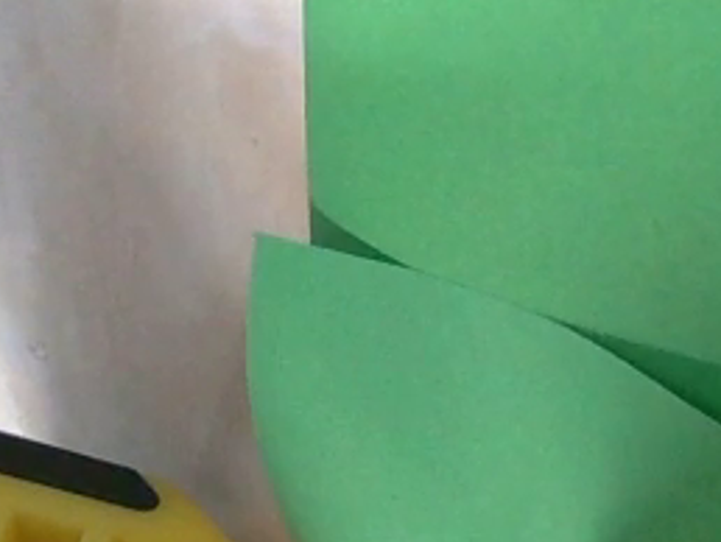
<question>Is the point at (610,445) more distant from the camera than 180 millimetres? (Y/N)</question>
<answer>N</answer>
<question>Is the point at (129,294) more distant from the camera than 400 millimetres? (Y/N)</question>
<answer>N</answer>
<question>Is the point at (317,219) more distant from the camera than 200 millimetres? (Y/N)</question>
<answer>N</answer>
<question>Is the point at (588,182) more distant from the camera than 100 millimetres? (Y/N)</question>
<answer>N</answer>
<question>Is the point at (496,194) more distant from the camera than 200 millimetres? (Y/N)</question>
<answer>N</answer>
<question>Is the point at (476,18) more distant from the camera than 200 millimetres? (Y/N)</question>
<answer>N</answer>
